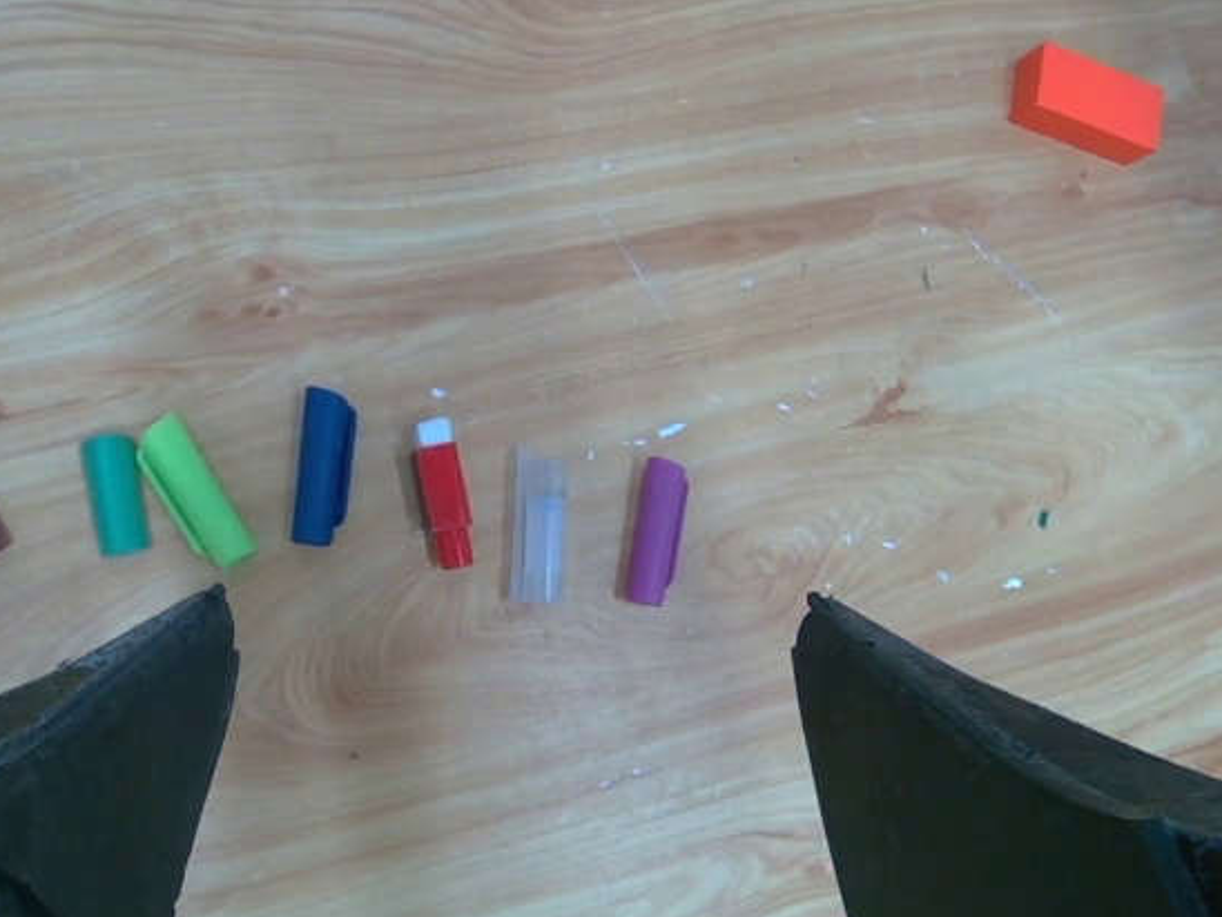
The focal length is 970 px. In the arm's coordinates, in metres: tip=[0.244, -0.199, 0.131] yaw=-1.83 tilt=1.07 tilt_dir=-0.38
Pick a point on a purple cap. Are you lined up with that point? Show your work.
Purple cap: at (663, 483)
Where the gripper would land if lowered vertically: (422, 640)
Gap right in the image ≈ 0.067 m
Gap up in the image ≈ 0.045 m
Image right, in the arm's axes = (cos(yaw), sin(yaw)) = (cos(-1.83), sin(-1.83)) = (-0.256, -0.967)
Image up, in the arm's axes = (-sin(yaw), cos(yaw)) = (0.967, -0.256)
Move = gap right × image right + gap up × image up = 0.067 × (-0.256, -0.967) + 0.045 × (0.967, -0.256) = (0.026, -0.076) m
Goal = tip + move = (0.244, -0.199) + (0.026, -0.076) = (0.270, -0.275) m
Length of the move = √(0.026² + (-0.076)²) = 0.080 m
Lined up (within 0.02 m)? 0.080 ≥ 0.02, so no
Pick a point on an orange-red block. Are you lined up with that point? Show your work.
Orange-red block: at (1089, 105)
Where the gripper would land if lowered vertically: (422, 640)
Gap right in the image ≈ 0.219 m
Gap up in the image ≈ 0.181 m
Image right, in the arm's axes = (cos(yaw), sin(yaw)) = (cos(-1.83), sin(-1.83)) = (-0.256, -0.967)
Image up, in the arm's axes = (-sin(yaw), cos(yaw)) = (0.967, -0.256)
Move = gap right × image right + gap up × image up = 0.219 × (-0.256, -0.967) + 0.181 × (0.967, -0.256) = (0.119, -0.258) m
Goal = tip + move = (0.244, -0.199) + (0.119, -0.258) = (0.363, -0.457) m
Length of the move = √(0.119² + (-0.258)²) = 0.284 m
Lined up (within 0.02 m)? 0.284 ≥ 0.02, so no
